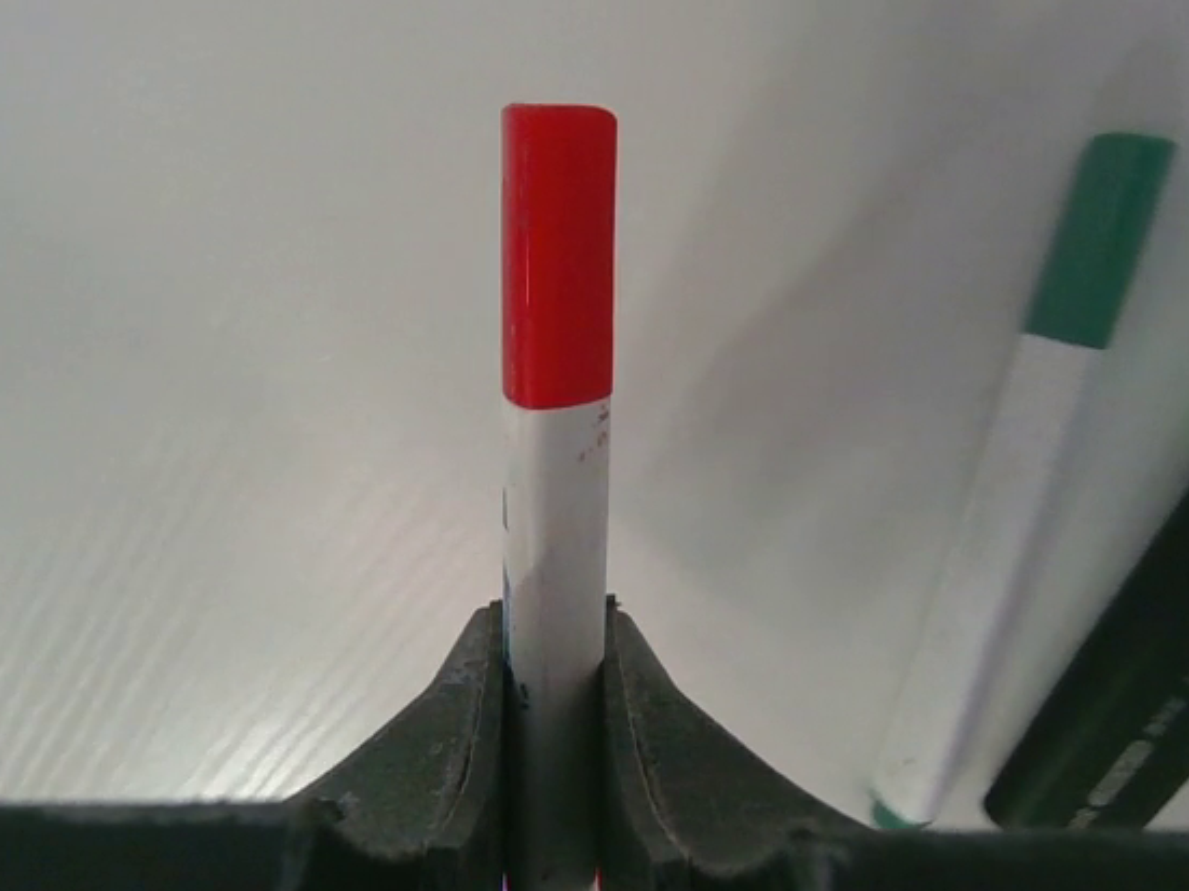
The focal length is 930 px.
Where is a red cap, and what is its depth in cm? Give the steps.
Position in the image: (555, 134)
Opposite edges: (559, 106), (559, 406)
Size in the image = 406 - 106 = 300 px
Actual size ≈ 3.0 cm
Distance = focal length · actual size / size in the image = 930 · 3.0 / 300 = 9.3 cm
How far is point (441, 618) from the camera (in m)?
0.190
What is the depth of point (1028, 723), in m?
0.167
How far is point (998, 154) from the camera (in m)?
0.144
